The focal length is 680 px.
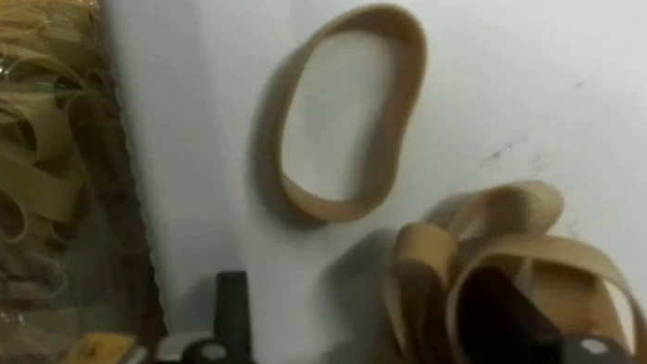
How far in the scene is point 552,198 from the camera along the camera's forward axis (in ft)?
0.545

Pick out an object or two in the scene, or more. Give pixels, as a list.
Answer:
- single band (408,106)

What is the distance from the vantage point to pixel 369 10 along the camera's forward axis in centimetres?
15.8

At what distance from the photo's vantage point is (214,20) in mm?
156

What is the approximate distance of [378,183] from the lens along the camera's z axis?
0.167m

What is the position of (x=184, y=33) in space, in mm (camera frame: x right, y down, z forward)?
(-32, -34, 156)

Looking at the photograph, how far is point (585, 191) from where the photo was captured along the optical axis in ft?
0.559

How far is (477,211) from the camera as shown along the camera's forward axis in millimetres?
168

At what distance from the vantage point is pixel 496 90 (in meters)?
0.164

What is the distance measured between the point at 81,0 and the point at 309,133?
18.6cm

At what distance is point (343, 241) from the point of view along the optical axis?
0.560 feet

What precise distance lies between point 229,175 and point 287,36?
1.38 inches

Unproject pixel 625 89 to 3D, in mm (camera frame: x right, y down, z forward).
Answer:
(67, -20, 166)
